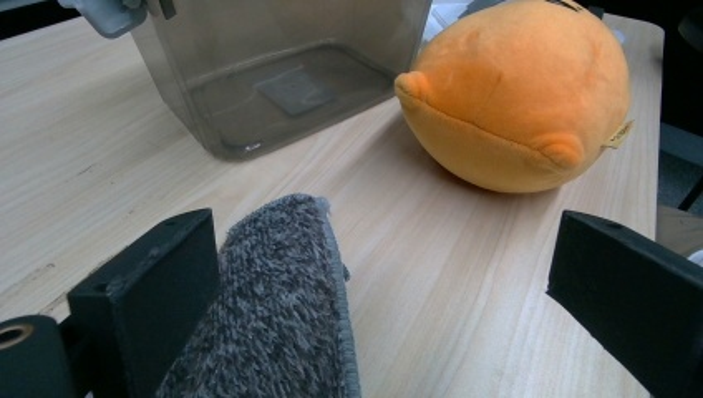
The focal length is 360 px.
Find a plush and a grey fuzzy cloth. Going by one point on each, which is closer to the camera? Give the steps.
Plush: at (513, 87), depth ≈ 18.4 cm
Grey fuzzy cloth: at (269, 349), depth ≈ 11.9 cm
Depths: 11.9 < 18.4
Closer to the camera: grey fuzzy cloth
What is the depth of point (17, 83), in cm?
31.9
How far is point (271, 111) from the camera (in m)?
0.25
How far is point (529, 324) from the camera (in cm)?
18.5
